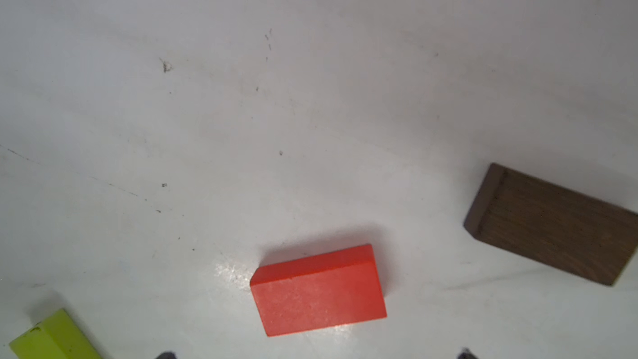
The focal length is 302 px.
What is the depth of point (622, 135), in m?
0.122
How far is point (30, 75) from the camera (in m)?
0.147
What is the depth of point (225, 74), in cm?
13.6
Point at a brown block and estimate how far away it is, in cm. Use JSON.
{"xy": [558, 224], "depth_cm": 12.0}
